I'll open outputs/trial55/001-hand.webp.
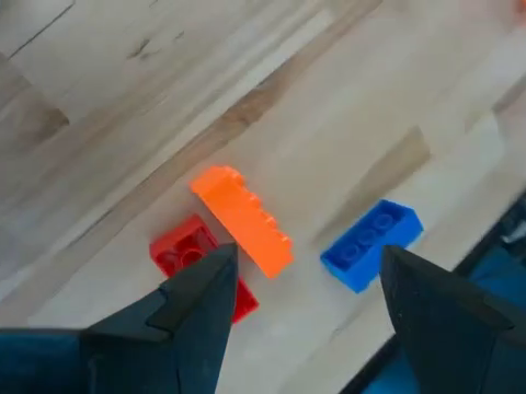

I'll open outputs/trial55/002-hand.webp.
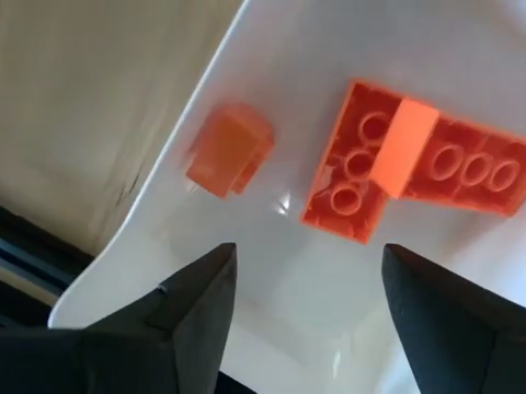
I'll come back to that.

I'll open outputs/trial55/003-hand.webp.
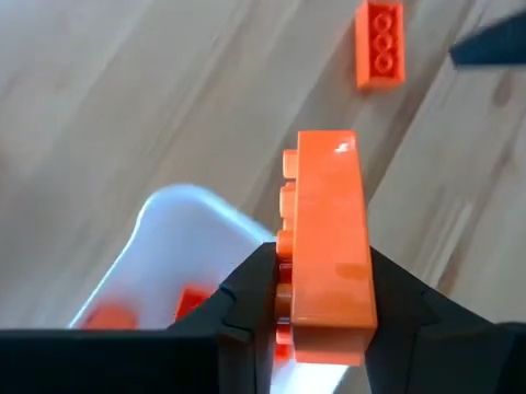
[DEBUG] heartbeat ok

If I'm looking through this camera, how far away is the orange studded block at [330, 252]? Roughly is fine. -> 8cm
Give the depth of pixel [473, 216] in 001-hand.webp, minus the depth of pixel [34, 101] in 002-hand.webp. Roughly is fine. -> 10cm
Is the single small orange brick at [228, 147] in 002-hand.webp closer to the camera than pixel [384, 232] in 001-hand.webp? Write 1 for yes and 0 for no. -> 1
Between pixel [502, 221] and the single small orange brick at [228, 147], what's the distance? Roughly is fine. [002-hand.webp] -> 14cm
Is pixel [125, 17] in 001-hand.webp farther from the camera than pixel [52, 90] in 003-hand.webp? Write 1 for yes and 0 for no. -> 0
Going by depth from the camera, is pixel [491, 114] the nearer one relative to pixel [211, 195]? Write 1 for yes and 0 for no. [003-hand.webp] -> 0
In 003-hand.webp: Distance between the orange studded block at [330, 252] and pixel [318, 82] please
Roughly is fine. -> 23cm
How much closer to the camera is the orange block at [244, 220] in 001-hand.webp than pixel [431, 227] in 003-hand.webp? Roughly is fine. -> 11cm
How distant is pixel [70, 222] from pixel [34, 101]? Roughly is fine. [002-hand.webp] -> 7cm
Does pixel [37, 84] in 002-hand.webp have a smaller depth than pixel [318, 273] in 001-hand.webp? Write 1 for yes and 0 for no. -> 1
